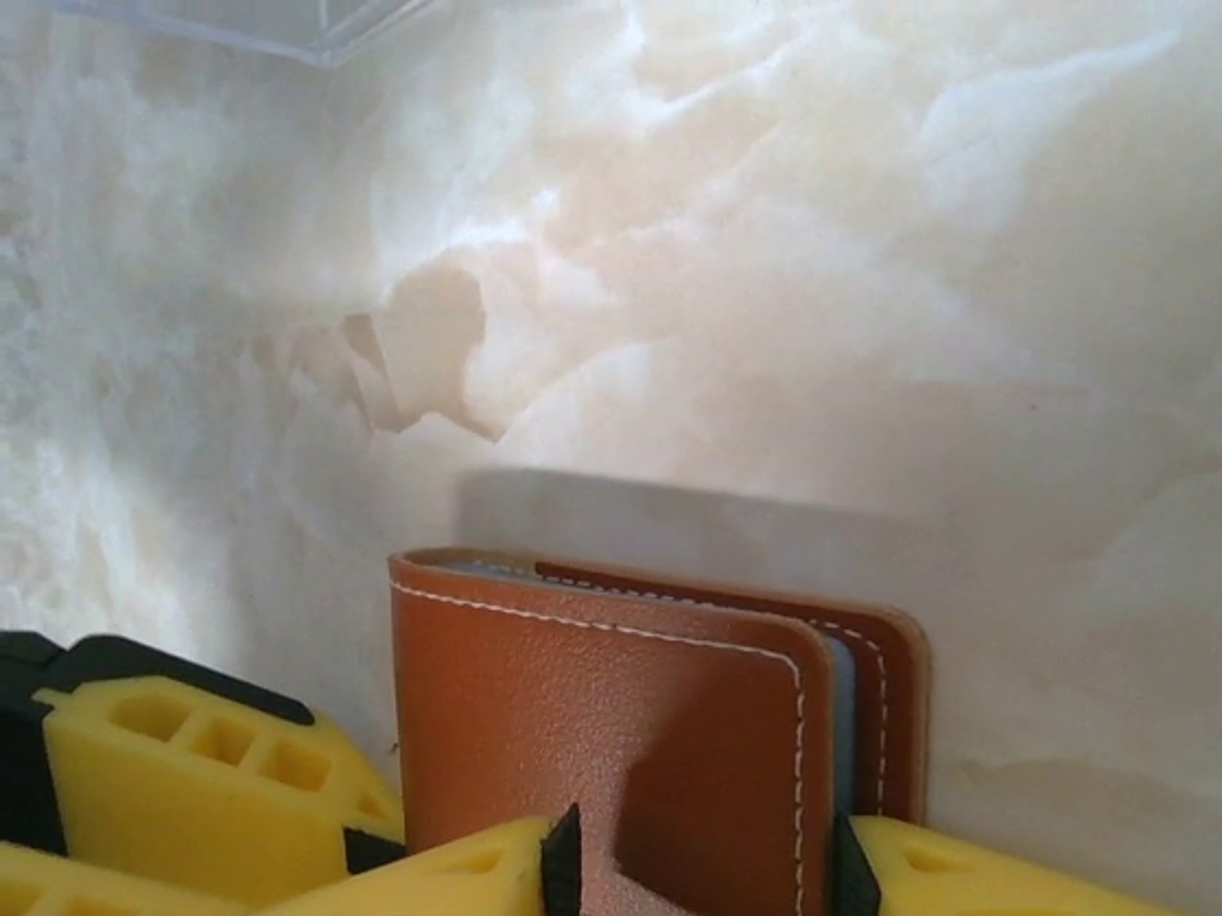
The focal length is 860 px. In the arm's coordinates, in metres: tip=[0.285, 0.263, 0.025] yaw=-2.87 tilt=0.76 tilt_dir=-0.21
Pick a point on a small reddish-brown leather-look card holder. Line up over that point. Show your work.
Small reddish-brown leather-look card holder: pixel (711, 722)
Where the gripper would land: (705, 859)
Gap right in the picture ≈ 0.002 m
Gap up in the picture ≈ 0.016 m
Picture right, in the arm's axes = (cos(yaw), sin(yaw)) = (cos(-2.87), sin(-2.87)) = (-0.963, -0.268)
Picture up, in the arm's axes = (-sin(yaw), cos(yaw)) = (0.268, -0.963)
Move = gap right × picture right + gap up × picture up = 0.002 × (-0.963, -0.268) + 0.016 × (0.268, -0.963) = (0.002, -0.016) m
Target = tip + move = (0.285, 0.263) + (0.002, -0.016) = (0.287, 0.247) m
Distance to move = √(0.002² + (-0.016)²) = 0.016 m
Lined up before the move (within 0.02 m)? 0.016 < 0.02, so yes
